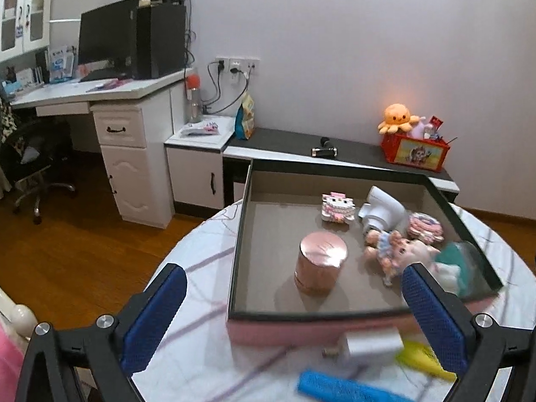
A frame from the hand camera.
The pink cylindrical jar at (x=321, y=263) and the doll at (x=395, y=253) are 0.091 meters apart.
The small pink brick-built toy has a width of 0.046 meters.
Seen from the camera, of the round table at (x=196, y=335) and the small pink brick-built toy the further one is the small pink brick-built toy.
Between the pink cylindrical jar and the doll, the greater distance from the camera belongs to the doll.
